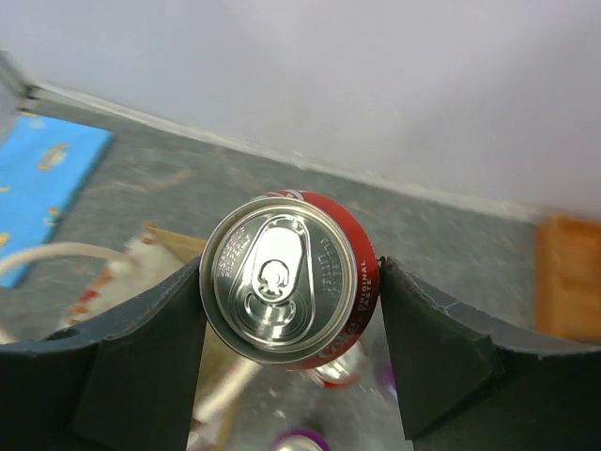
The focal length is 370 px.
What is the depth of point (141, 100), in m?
0.608
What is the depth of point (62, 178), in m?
0.580
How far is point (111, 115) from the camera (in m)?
0.651
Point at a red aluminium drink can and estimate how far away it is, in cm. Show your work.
Position in the image: (291, 272)
Opposite edges: (200, 279), (378, 279)
Size in pixels = 378 - 200 = 178 px
Real size: about 5.8 cm
Depth = focal length * real size / size in pixels = 370 * 5.8 / 178 = 12.1 cm
